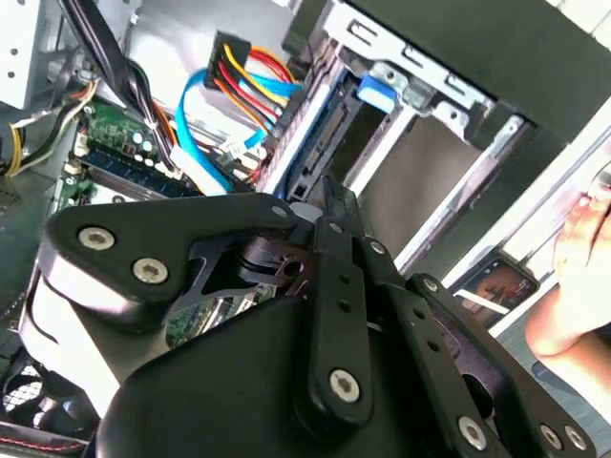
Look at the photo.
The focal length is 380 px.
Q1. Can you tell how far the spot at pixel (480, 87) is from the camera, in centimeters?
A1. 15 cm.

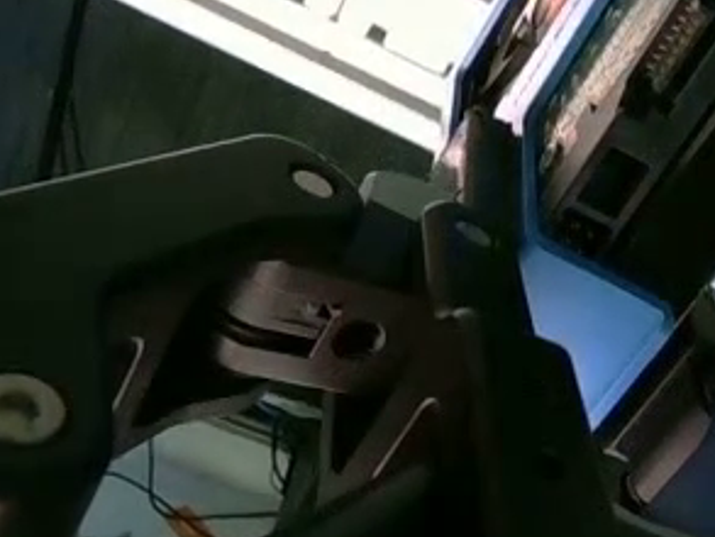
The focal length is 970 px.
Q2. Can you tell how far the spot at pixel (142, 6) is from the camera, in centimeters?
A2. 46 cm.

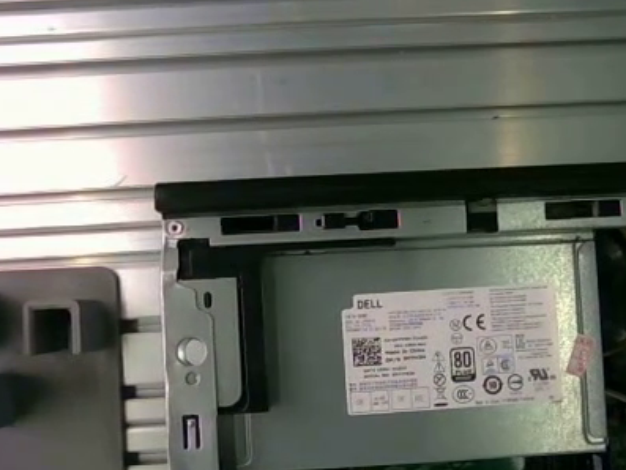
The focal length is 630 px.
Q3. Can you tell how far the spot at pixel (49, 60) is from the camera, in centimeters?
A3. 38 cm.

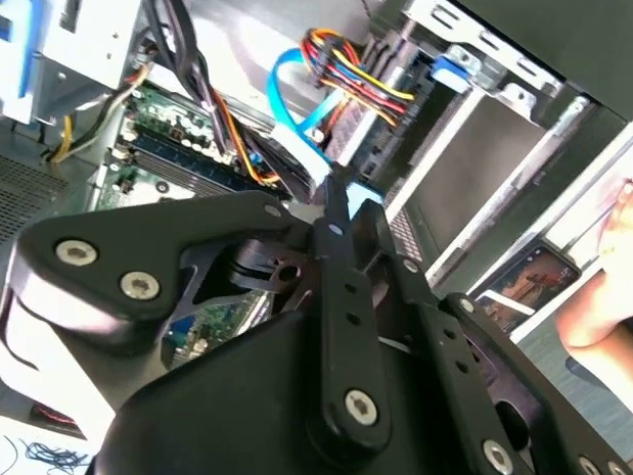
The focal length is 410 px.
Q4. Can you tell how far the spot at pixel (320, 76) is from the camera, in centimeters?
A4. 19 cm.

